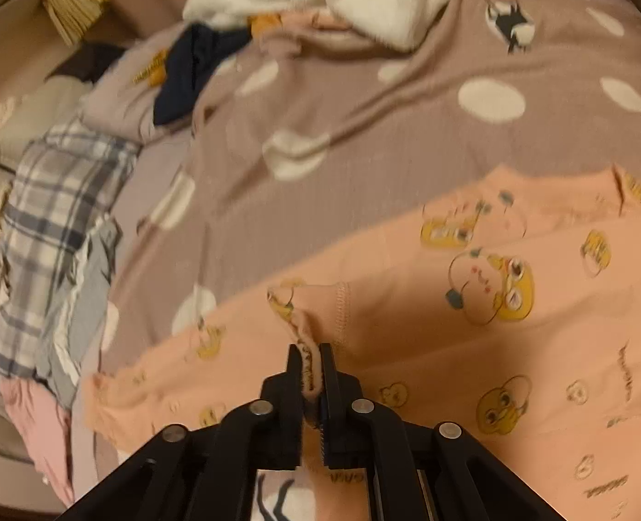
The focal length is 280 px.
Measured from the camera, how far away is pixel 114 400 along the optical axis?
20.5cm

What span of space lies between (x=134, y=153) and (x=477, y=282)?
0.717m

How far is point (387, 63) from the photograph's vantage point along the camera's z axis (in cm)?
28.1

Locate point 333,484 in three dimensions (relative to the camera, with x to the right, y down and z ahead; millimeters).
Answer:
(8, 117, 114)

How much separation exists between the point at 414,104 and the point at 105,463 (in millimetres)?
509

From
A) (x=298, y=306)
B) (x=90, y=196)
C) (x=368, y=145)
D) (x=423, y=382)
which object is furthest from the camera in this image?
(x=90, y=196)

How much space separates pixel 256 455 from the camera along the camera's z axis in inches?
2.41

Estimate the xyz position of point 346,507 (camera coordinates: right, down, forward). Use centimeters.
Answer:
(1.6, 12.7, 10.5)

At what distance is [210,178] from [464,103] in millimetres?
269

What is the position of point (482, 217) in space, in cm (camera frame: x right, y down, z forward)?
(9.7, -2.7, 15.0)

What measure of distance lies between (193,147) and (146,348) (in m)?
0.244

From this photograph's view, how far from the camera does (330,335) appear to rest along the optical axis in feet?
0.492

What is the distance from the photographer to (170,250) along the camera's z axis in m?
0.282

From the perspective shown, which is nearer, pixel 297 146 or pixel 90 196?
pixel 297 146

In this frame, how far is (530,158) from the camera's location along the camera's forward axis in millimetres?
158

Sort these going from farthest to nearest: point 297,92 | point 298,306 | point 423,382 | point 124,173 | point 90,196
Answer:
point 124,173 → point 90,196 → point 297,92 → point 298,306 → point 423,382

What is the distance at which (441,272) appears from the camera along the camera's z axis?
0.471 feet

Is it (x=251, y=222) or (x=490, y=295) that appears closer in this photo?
(x=490, y=295)

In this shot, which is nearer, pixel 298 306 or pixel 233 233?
pixel 298 306

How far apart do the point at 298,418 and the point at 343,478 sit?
0.080 metres

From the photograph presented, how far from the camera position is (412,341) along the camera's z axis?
132 mm

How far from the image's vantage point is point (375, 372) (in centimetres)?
13.0

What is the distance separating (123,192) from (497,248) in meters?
0.638
